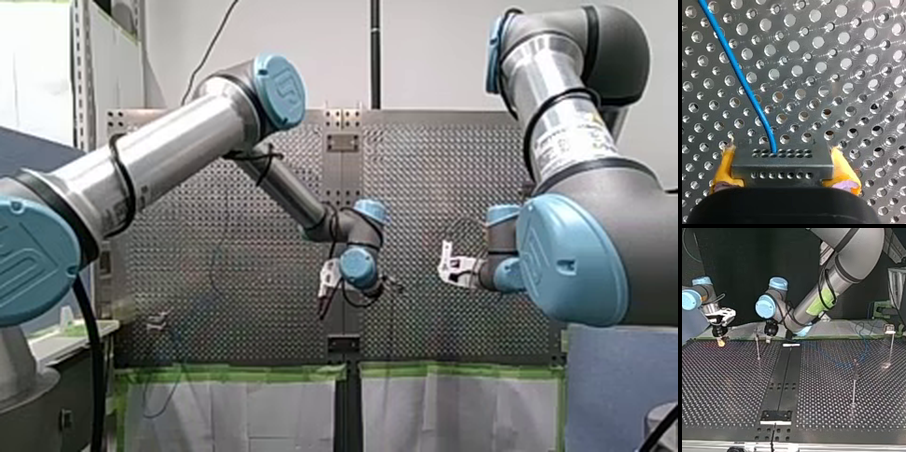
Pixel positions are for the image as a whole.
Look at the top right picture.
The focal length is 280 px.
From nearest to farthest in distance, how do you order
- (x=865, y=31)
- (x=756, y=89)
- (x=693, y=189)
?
1. (x=865, y=31)
2. (x=756, y=89)
3. (x=693, y=189)

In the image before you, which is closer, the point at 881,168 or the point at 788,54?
the point at 788,54

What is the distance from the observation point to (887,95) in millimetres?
237

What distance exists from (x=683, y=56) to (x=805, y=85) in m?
0.110

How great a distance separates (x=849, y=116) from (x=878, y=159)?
48 mm

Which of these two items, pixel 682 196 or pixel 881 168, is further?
pixel 682 196

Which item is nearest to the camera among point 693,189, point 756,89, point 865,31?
point 865,31

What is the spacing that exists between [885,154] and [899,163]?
0.016 m

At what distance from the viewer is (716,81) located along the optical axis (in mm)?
246

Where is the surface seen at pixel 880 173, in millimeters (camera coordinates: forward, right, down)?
(258, 78, 56)

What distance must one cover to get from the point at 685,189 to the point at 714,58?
0.458 feet

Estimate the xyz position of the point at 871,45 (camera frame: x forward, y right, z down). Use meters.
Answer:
(0.226, 0.061, -0.052)

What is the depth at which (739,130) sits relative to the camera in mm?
258

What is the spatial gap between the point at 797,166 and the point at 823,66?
0.462 ft

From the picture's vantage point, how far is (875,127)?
9.73 inches

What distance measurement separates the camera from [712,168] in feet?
0.894

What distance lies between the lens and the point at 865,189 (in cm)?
26.2

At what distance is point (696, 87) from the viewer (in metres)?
0.250

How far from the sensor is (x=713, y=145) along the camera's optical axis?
0.869ft

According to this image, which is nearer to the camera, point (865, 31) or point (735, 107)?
point (865, 31)

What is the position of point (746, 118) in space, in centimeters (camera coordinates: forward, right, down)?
(25.3, -4.3, 0.6)

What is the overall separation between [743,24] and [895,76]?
0.422ft

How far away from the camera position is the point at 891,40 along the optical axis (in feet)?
0.734
